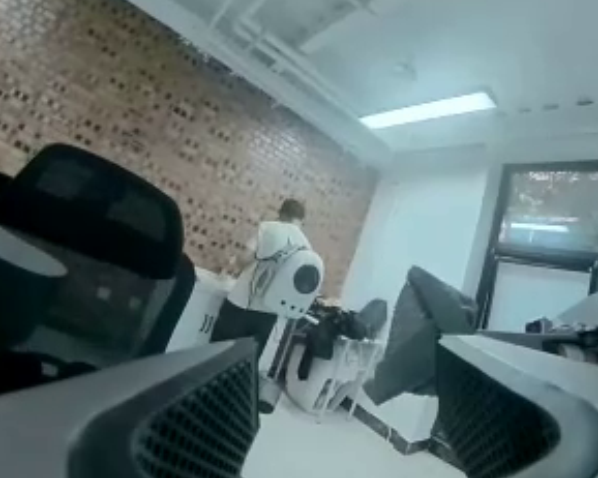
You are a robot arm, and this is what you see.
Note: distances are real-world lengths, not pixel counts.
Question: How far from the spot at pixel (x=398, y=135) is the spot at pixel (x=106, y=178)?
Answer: About 3.15m

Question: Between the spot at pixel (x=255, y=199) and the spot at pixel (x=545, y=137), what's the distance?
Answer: About 2.63m

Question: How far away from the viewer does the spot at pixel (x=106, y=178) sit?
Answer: About 0.54m

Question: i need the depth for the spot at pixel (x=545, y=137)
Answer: About 2.09m

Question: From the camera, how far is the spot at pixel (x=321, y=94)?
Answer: About 2.65m

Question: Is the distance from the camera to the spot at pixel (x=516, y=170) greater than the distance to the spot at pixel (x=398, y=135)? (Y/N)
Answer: N

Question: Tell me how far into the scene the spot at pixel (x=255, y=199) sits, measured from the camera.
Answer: About 2.78m

